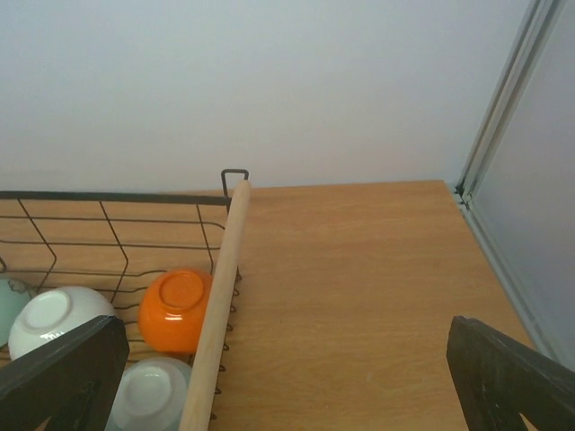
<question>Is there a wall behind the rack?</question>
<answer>Yes, there is.</answer>
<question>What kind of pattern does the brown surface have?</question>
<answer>It has a fine wood-grain pattern.</answer>
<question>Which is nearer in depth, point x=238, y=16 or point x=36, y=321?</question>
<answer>point x=36, y=321</answer>
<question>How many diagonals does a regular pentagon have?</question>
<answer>A regular pentagon has five diagonals.</answer>
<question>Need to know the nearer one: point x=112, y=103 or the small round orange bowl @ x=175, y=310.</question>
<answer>the small round orange bowl @ x=175, y=310</answer>
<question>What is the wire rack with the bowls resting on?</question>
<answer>The wire rack is resting on a brown wooden-looking surface.</answer>
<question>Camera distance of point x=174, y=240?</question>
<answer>0.590 m</answer>
